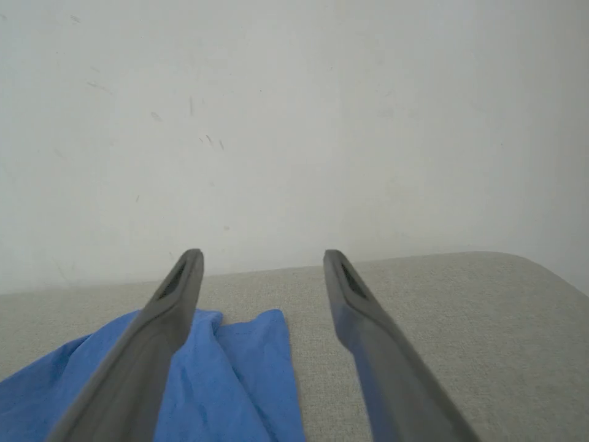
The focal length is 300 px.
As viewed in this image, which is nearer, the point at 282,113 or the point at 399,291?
the point at 399,291

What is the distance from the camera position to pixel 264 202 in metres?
0.56

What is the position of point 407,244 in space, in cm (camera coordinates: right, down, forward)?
(21.0, 4.5, 59.1)

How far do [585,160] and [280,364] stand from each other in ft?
1.96

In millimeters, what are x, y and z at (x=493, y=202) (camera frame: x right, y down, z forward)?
(346, -31, 557)

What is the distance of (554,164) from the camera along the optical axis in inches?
20.81

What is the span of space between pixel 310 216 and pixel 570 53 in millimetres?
459

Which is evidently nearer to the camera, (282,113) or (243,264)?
(282,113)

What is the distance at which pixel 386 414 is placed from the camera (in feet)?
0.21

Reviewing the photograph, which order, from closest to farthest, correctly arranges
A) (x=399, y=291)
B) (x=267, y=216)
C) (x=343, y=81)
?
(x=399, y=291), (x=343, y=81), (x=267, y=216)

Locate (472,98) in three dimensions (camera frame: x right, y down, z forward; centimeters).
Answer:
(27.3, -18.8, 48.5)

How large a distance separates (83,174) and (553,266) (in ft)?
2.97

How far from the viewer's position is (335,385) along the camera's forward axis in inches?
10.82

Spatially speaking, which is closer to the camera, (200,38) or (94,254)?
(200,38)

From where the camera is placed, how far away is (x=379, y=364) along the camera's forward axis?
2.82 inches

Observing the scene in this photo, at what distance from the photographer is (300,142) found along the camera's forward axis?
0.51 meters

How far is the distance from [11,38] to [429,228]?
2.586 feet

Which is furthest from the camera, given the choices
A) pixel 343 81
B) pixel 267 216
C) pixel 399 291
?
pixel 267 216

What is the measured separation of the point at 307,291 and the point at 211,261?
0.26m

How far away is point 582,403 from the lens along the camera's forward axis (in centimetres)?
24.6

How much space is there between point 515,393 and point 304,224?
1.245 feet

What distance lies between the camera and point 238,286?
1.484 ft

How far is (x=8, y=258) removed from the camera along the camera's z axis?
0.61 metres
